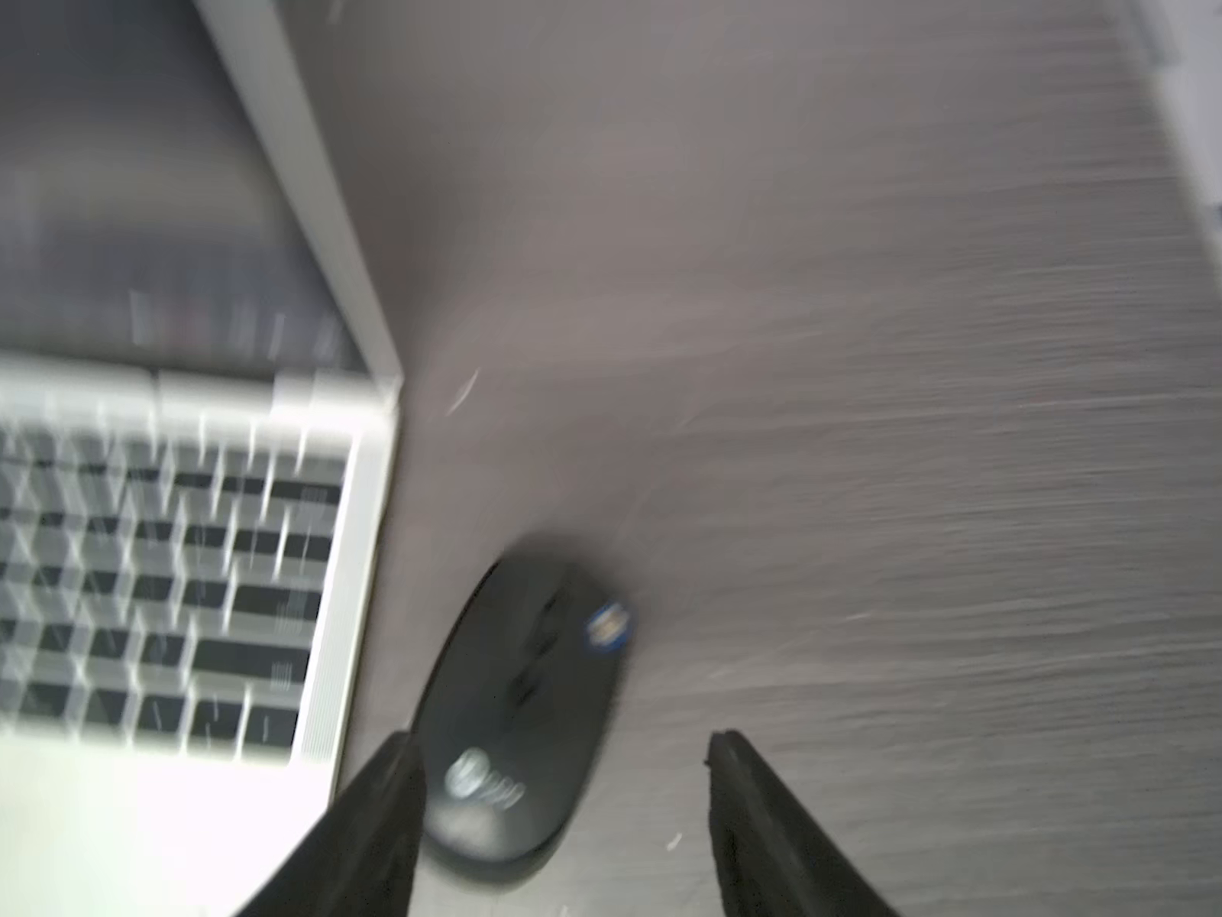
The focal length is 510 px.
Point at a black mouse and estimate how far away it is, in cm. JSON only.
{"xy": [512, 714], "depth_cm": 16.2}
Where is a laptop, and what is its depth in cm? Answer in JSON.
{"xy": [136, 364], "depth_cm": 20.2}
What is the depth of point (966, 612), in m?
0.194
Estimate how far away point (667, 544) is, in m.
0.198
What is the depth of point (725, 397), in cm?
21.4
